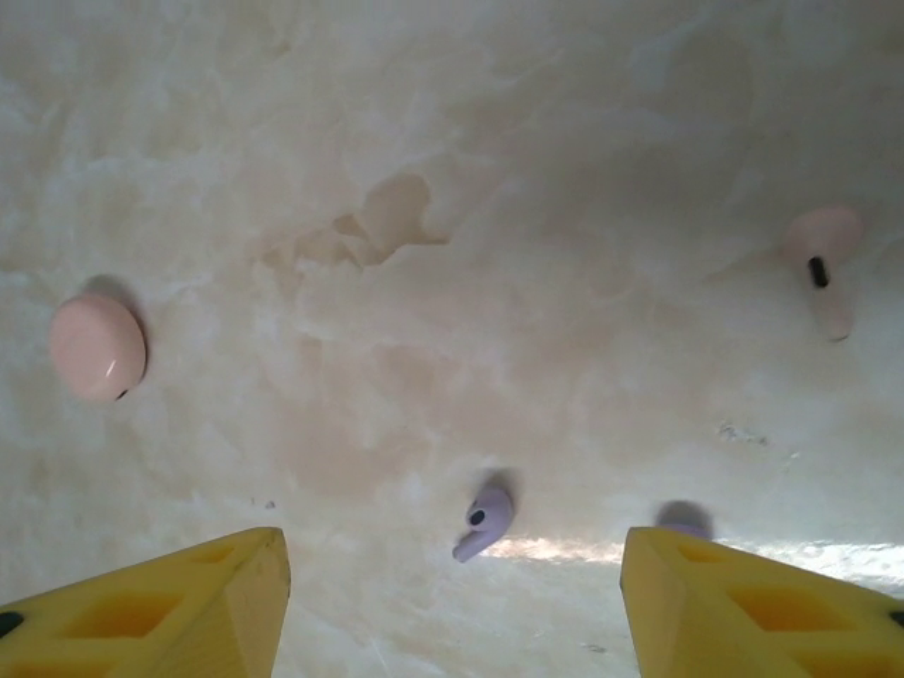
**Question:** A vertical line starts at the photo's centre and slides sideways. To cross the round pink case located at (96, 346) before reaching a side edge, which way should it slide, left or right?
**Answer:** left

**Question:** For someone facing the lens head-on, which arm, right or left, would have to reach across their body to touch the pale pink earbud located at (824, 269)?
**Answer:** right

